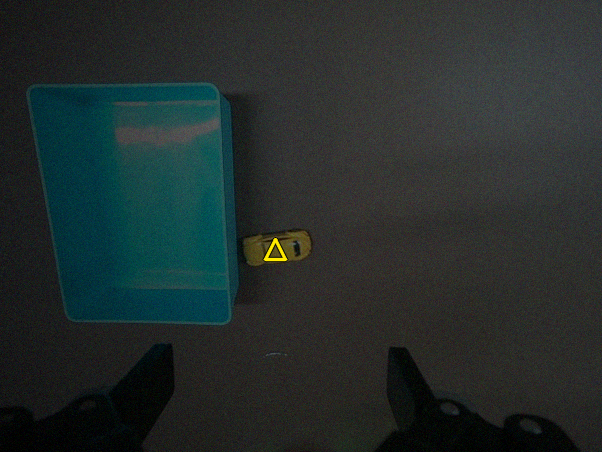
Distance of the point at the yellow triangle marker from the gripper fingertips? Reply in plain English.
39.5 cm, roughly.
